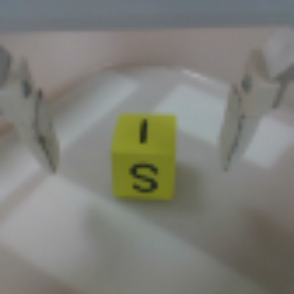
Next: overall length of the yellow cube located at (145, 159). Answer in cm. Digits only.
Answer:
4
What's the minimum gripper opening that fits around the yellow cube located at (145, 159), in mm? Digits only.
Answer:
28
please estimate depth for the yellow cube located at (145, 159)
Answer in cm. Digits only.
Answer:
18
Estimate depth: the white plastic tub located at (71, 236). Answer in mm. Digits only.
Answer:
184
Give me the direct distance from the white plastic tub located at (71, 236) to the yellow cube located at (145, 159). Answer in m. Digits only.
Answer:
0.05
